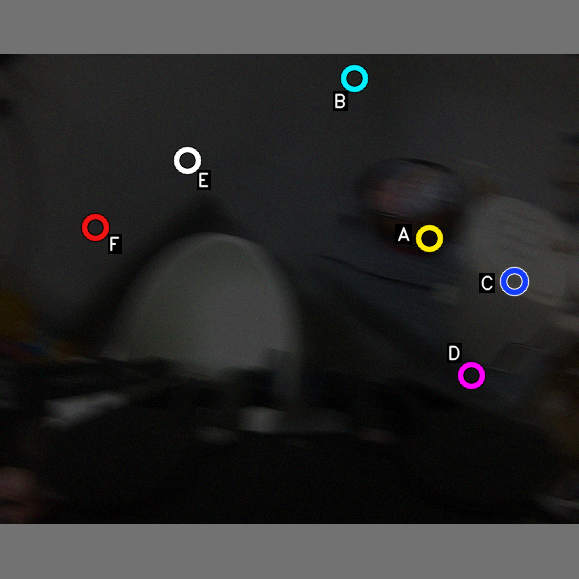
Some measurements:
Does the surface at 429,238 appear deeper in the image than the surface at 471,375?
Yes.

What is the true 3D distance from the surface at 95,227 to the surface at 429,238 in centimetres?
From the surface at 95,227 to the surface at 429,238 it is 69.0 cm.

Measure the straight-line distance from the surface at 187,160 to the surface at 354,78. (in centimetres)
The 3D distance between the surface at 187,160 and the surface at 354,78 comes to 48.0 cm.

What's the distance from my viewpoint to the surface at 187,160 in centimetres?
In camera coordinates, the surface at 187,160 has a depth of 43.5 cm.

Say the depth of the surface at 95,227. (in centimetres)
The photo places the surface at 95,227 at a depth of 38.4 cm.

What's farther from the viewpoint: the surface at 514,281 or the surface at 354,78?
Out of the surface at 514,281 and the surface at 354,78, the one further from the camera is the surface at 354,78.

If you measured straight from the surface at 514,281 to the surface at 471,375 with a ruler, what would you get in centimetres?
The real-world distance between the surface at 514,281 and the surface at 471,375 is approximately 25.0 cm.

